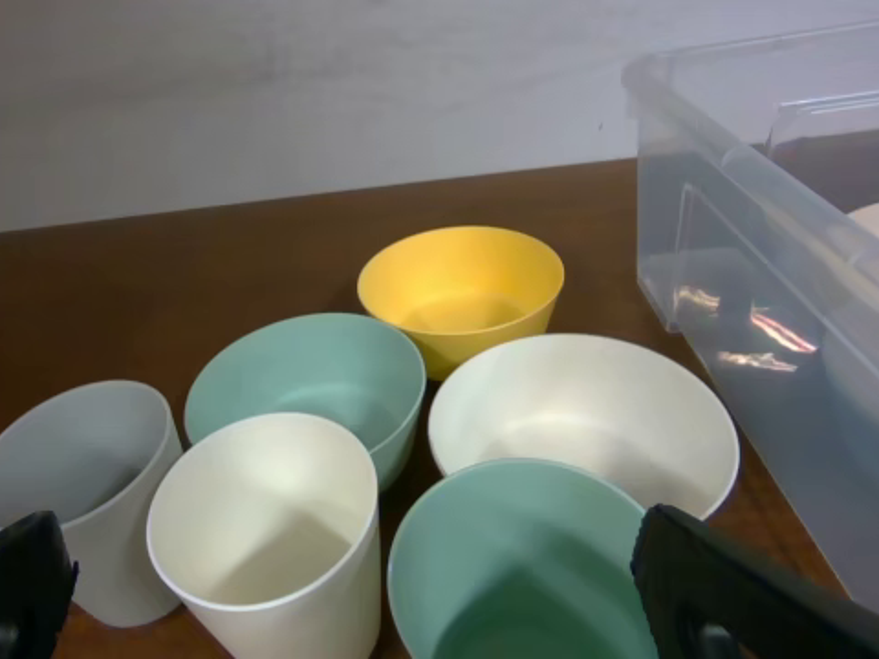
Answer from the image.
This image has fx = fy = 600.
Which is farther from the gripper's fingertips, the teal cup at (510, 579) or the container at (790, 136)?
the container
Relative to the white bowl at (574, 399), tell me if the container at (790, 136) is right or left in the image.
right
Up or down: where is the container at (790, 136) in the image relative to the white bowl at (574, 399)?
up
